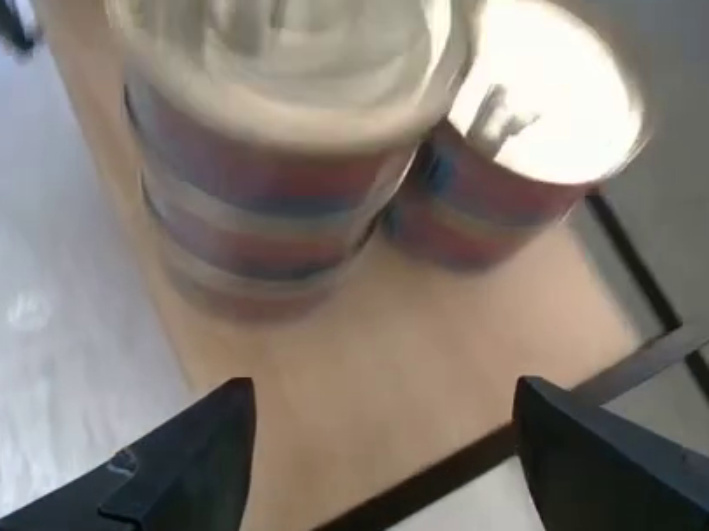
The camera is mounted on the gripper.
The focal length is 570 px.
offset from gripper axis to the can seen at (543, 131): 5.7 cm right; 4.6 cm up.
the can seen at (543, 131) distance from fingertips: 12.8 cm.
